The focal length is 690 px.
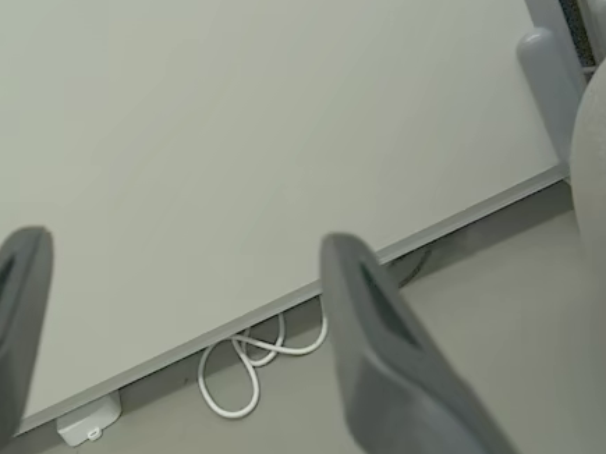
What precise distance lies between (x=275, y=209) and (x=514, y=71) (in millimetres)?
291

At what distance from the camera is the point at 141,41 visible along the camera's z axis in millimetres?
667

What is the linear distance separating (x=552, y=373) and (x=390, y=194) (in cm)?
24.7

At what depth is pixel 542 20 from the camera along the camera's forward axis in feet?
2.377

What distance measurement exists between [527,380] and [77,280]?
1.659ft

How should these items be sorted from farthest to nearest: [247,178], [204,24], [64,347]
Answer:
1. [64,347]
2. [247,178]
3. [204,24]

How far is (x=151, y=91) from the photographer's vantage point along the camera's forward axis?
696mm

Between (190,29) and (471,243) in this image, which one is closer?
(190,29)

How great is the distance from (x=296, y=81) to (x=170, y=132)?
143 mm

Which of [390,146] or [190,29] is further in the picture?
[390,146]

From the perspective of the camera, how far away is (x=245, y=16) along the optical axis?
0.672 m

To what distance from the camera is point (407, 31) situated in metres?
0.705

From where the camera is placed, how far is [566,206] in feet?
2.870

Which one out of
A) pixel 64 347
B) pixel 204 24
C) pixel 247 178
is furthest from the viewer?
pixel 64 347

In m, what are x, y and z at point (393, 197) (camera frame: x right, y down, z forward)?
(0.100, -0.034, 0.802)

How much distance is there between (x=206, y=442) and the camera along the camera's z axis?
2.735 ft

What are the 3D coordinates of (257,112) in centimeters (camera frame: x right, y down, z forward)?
(-5.0, -12.2, 72.5)

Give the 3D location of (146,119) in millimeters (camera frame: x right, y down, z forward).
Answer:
(-166, -115, 709)

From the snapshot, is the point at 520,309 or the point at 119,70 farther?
the point at 520,309

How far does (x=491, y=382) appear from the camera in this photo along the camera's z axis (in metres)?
0.724

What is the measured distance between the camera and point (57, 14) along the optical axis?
25.25 inches

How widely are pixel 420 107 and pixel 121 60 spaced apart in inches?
12.50

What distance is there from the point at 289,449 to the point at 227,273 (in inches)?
8.39
